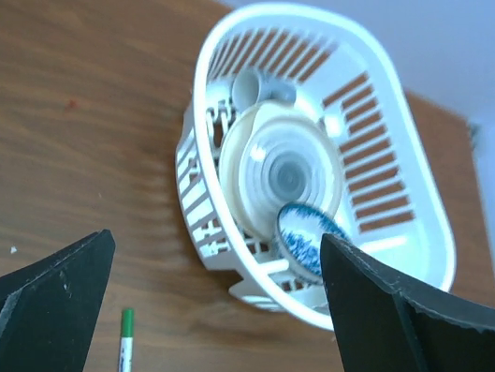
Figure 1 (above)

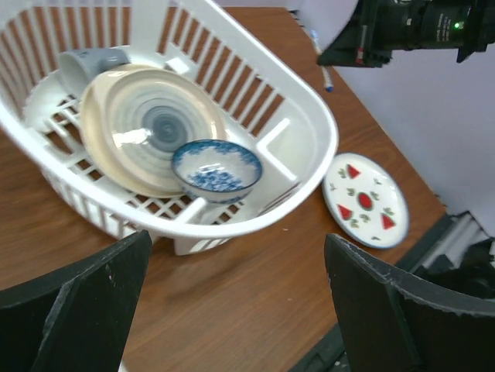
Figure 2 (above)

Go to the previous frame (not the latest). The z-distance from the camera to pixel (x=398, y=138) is 53 centimetres.
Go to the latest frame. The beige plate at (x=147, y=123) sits 43 centimetres from the camera.
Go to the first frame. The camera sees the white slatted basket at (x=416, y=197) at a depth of 51 centimetres.
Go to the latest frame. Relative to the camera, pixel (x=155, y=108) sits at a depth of 44 centimetres.
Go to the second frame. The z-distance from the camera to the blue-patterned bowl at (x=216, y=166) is 45 centimetres.
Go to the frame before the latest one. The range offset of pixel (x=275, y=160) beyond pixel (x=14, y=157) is 11 centimetres.
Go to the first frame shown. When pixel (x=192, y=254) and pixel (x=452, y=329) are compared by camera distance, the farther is pixel (x=192, y=254).
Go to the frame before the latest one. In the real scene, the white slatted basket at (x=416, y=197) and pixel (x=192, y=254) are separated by 32 centimetres, point to point.
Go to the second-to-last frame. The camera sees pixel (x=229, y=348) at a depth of 46 centimetres.
